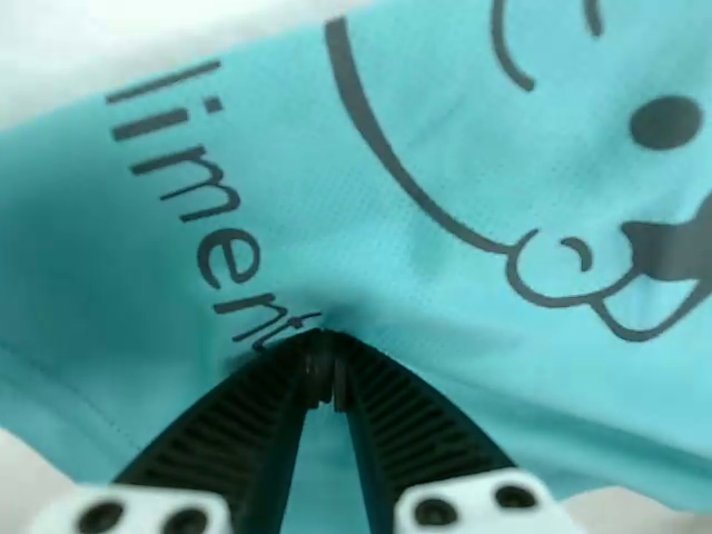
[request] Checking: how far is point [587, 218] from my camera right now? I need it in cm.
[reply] 11.5 centimeters
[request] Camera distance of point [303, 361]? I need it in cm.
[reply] 11.5 centimeters
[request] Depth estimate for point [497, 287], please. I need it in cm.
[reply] 12.3 centimeters
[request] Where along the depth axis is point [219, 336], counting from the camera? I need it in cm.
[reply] 12.9 centimeters
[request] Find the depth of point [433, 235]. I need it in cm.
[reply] 11.5 centimeters
